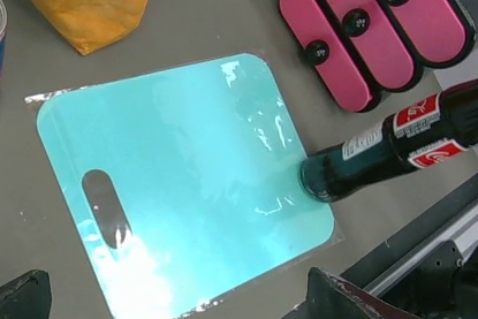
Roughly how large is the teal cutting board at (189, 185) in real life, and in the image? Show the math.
Real span ≈ 25.4 cm
Edge pixels: (144, 75), (232, 289)
Span in pixels = √((232 - 144)² + (289 - 75)²) = 231 px
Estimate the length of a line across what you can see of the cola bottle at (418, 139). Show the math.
Real span ≈ 6.1 cm
Edge pixels: (404, 108), (430, 164)
Span in pixels = √((430 - 404)² + (164 - 108)²) = 62 px
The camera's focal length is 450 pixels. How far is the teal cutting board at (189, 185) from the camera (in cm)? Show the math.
Depth = focal length · real span / span in pixels = 450 · 25.4 / 231 = 49.5 cm
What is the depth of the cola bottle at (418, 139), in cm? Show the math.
Depth = focal length · real span / span in pixels = 450 · 6.1 / 62 = 44.3 cm
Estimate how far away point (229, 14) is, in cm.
56.1
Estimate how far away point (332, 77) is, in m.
0.58
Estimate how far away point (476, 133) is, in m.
0.40
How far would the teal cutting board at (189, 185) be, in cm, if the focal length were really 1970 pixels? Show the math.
Depth = focal length · real span / span in pixels = 1970 · 25.4 / 231 = 216.6 cm
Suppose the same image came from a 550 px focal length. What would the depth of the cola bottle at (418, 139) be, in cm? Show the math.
Depth = focal length · real span / span in pixels = 550 · 6.1 / 62 = 54.1 cm
